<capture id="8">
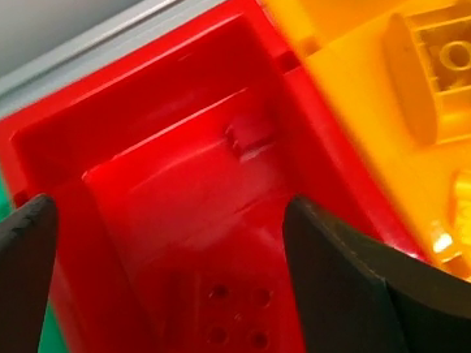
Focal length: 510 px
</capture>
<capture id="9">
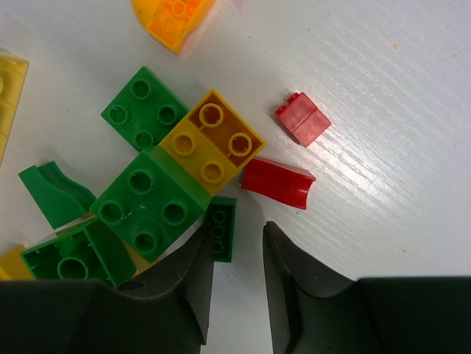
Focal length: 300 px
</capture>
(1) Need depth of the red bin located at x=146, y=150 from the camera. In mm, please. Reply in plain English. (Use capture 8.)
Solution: Maybe 260 millimetres.
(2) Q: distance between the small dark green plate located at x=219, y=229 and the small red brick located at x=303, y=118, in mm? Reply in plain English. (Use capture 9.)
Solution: About 67 millimetres apart.
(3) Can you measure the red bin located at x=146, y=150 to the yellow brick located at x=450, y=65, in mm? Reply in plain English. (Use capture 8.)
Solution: Around 146 millimetres.
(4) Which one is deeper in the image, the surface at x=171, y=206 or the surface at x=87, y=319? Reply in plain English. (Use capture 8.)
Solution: Looks like the surface at x=171, y=206.
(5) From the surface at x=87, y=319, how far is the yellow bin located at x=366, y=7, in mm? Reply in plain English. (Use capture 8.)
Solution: Looks like 183 millimetres.
